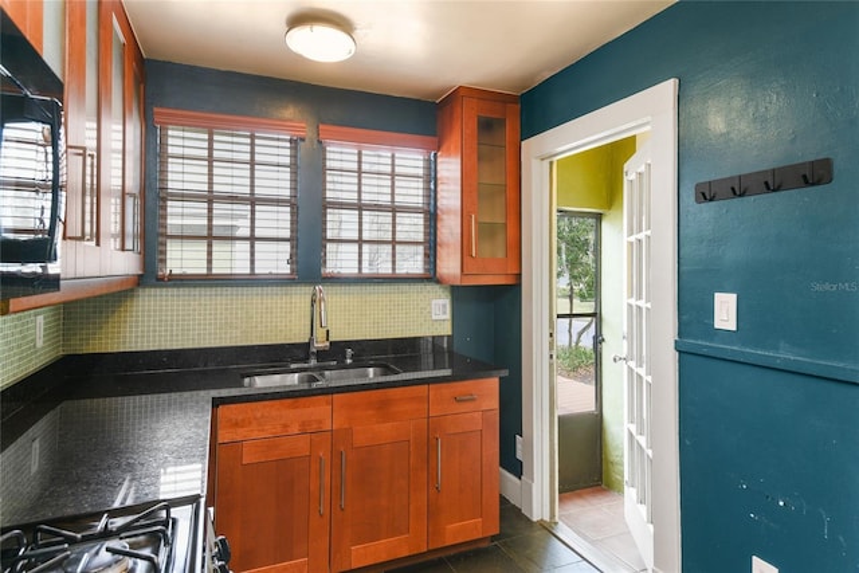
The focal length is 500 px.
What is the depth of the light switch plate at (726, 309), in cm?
169.7
